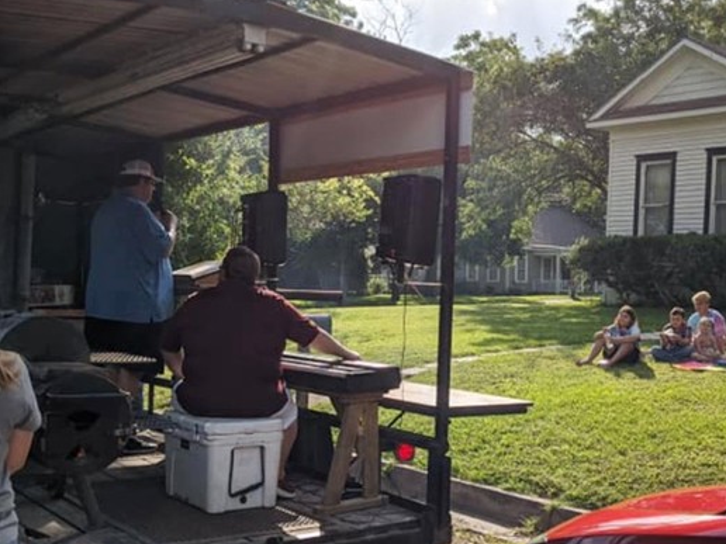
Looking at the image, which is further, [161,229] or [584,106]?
[584,106]

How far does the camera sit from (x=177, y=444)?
505cm

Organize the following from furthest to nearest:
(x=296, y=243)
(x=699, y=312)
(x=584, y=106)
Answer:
(x=296, y=243) > (x=584, y=106) > (x=699, y=312)

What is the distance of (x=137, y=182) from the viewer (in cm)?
606

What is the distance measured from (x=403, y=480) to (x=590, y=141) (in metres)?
23.1

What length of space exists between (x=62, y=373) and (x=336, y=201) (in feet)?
97.0

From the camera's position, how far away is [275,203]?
7.91 m

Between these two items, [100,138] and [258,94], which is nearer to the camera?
[258,94]

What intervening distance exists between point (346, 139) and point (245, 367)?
239 centimetres

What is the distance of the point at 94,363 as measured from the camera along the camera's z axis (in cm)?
600

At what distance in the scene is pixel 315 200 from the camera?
34.1 m

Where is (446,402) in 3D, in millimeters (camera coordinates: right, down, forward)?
(445, 694, 5126)

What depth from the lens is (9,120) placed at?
7.65 meters

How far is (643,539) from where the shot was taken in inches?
122

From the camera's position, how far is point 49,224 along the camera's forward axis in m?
9.36

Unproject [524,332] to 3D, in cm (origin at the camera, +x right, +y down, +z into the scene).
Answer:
(273, 102, 1626)

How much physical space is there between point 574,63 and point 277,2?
25043 millimetres

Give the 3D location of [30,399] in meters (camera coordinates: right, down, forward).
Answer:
(-0.92, 0.36, 2.77)

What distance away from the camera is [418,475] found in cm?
776

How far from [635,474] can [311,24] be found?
4.17 meters

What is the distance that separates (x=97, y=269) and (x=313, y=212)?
94.2 ft

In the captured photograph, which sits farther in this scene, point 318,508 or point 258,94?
point 258,94

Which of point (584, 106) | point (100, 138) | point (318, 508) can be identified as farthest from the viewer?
point (584, 106)
